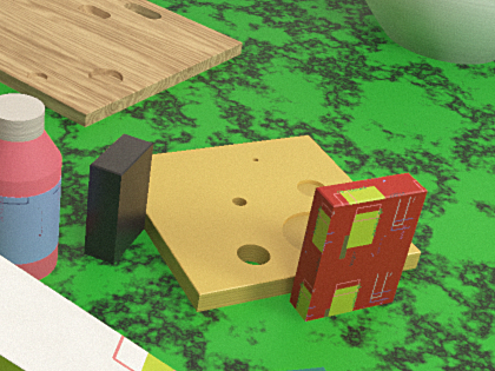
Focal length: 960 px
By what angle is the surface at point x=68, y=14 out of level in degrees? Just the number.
0

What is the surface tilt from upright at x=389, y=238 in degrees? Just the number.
0

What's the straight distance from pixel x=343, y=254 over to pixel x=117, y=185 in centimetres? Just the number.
13.5

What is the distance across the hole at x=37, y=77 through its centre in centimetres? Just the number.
1.6

